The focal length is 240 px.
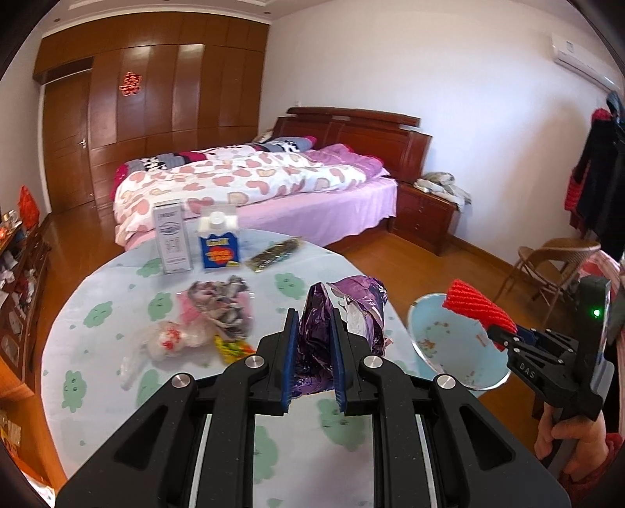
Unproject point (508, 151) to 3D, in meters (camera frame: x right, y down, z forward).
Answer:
(1.669, -0.899, 1.401)

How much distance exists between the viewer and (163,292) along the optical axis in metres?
0.349

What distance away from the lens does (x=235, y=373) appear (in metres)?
0.068

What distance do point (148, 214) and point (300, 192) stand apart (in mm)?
829

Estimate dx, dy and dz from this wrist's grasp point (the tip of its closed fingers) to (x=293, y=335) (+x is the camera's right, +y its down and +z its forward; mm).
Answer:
(-8, -3, -36)

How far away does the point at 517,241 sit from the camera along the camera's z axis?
159.3 centimetres

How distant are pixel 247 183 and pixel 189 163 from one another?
65.7cm

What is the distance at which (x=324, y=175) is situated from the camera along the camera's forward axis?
1.409m

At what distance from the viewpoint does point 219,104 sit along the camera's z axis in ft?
9.351

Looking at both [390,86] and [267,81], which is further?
[267,81]

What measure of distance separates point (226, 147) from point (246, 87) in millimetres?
2010

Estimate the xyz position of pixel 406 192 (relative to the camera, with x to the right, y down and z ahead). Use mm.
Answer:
(793, -546, 1895)

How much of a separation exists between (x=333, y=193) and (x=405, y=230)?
904 millimetres

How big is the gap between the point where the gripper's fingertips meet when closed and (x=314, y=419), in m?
0.152

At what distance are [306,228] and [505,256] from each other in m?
1.875

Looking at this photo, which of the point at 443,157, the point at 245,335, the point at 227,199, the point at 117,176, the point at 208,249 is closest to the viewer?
the point at 245,335

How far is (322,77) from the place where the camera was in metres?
2.419

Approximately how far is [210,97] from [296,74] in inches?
50.12

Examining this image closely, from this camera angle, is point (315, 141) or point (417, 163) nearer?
point (417, 163)

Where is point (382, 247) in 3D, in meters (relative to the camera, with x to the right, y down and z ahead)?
(0.558, -0.076, 1.874)

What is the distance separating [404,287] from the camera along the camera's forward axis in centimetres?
146.8

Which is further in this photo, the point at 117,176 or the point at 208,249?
the point at 117,176

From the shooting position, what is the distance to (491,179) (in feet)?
5.256

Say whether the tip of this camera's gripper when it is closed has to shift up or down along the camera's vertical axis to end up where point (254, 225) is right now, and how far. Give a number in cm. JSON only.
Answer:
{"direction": "up", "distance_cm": 17.7}

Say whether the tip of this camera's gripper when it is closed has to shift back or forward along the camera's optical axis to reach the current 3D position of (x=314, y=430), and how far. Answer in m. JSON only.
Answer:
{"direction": "forward", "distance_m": 0.064}

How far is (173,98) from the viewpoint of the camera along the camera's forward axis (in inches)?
90.99

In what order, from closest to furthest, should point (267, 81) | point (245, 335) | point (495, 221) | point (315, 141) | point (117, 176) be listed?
1. point (245, 335)
2. point (117, 176)
3. point (495, 221)
4. point (315, 141)
5. point (267, 81)
